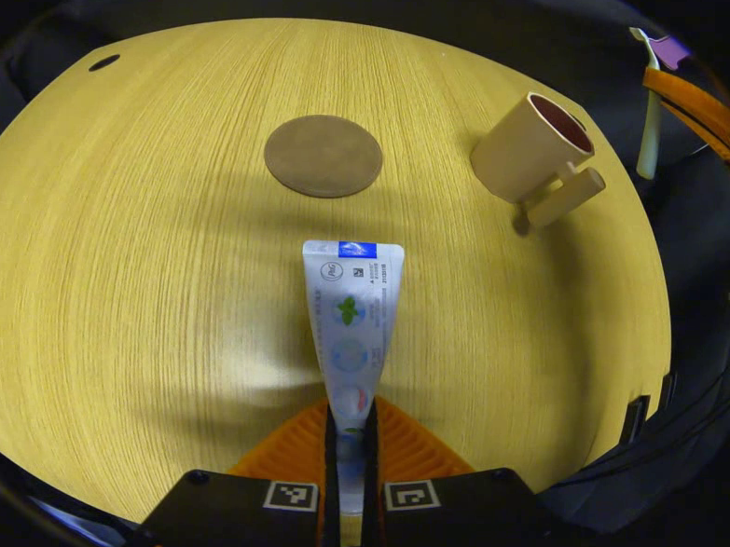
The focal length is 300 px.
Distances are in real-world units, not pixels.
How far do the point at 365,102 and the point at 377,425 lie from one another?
0.273m

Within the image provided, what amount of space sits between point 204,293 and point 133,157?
0.469 feet

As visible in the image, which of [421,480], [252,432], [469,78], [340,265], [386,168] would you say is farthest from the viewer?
[469,78]

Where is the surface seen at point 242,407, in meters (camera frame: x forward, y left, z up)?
(0.152, 0.073, -0.091)

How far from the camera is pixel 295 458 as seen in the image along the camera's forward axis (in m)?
0.085

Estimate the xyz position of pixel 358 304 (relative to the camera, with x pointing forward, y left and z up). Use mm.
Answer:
(109, 2, -13)

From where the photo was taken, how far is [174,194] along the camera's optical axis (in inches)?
6.63

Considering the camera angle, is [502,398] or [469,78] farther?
[469,78]

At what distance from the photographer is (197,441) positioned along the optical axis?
137mm

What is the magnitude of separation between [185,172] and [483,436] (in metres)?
0.316

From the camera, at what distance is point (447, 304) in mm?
203

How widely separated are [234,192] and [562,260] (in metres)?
0.293

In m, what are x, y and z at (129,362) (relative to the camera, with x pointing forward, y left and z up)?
(0.140, 0.152, -0.064)

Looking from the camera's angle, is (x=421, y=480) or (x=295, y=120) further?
(x=295, y=120)

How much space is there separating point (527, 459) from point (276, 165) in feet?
1.141

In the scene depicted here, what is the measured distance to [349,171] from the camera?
0.656 ft

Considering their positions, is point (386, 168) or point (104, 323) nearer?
point (104, 323)

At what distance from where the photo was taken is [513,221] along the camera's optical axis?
0.776 feet

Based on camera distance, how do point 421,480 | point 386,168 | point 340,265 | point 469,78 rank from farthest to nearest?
point 469,78 → point 386,168 → point 340,265 → point 421,480

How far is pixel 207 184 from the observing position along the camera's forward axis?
0.175 metres

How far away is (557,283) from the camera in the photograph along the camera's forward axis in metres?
0.239

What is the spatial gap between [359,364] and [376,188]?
0.478 ft

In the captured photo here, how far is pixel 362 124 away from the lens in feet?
0.720
